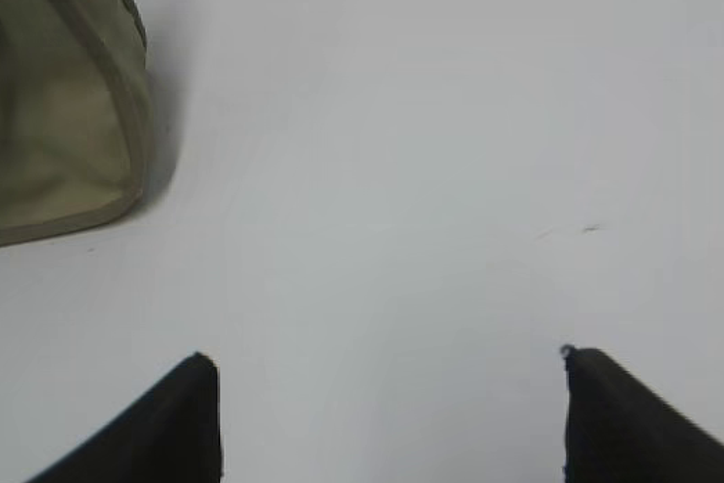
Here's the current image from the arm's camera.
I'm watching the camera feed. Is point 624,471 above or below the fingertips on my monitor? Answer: In the image, point 624,471 is below the fingertips.
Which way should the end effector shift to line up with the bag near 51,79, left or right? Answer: From what I can see, left.
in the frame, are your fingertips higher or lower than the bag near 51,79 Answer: In the frame, the fingertips appear lower than the bag near 51,79.
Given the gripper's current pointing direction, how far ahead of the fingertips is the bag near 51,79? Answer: That'd be 28 centimeters.
